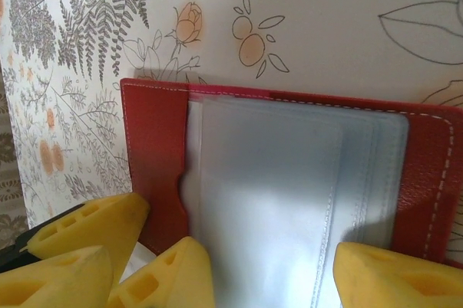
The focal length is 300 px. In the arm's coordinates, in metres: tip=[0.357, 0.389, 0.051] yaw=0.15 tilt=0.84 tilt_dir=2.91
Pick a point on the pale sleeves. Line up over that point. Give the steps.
Pale sleeves: pixel (279, 190)
Spot straight below the gripper: (274, 230)
Error right in the picture ≈ 0.003 m
Error up in the picture ≈ 0.017 m
Picture right, in the arm's axes = (cos(yaw), sin(yaw)) = (cos(0.15), sin(0.15)) = (0.989, 0.149)
Picture up, in the arm's axes = (-sin(yaw), cos(yaw)) = (-0.149, 0.989)
Move = error right · picture right + error up · picture up = 0.003 · (0.989, 0.149) + 0.017 · (-0.149, 0.989) = (0.000, 0.017) m
New position = tip + move = (0.357, 0.389) + (0.000, 0.017) = (0.357, 0.406) m
Distance to move = √(0.000² + 0.017²) = 0.017 m
Lined up before the move (within 0.02 m)? 0.017 < 0.02, so yes
